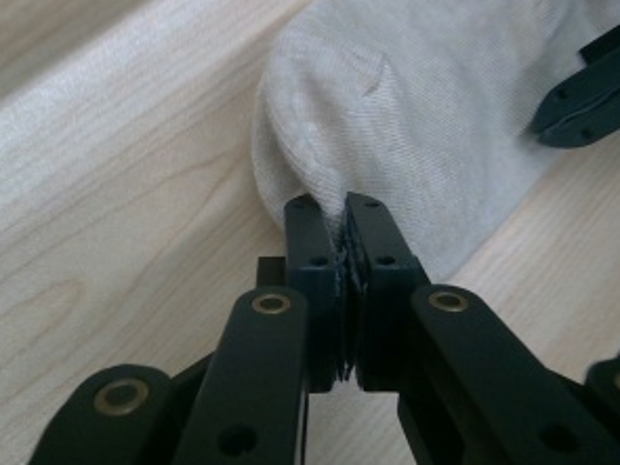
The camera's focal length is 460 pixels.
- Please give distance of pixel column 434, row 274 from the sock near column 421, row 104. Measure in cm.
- The real-world distance between pixel column 434, row 274 and the sock near column 421, row 104 is approximately 4.2 cm.
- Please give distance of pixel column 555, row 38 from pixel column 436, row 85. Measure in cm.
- The real-world distance between pixel column 555, row 38 and pixel column 436, row 85 is approximately 6.0 cm.
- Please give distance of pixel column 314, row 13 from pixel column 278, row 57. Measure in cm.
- The real-world distance between pixel column 314, row 13 and pixel column 278, row 57 is approximately 1.6 cm.
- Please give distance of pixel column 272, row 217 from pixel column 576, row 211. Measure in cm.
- The real-world distance between pixel column 272, row 217 and pixel column 576, row 211 is approximately 10.2 cm.
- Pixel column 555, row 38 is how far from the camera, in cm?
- From the lens, pixel column 555, row 38 is about 14.6 cm away.
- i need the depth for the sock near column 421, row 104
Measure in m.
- The sock near column 421, row 104 lies at roughly 0.110 m from the camera.
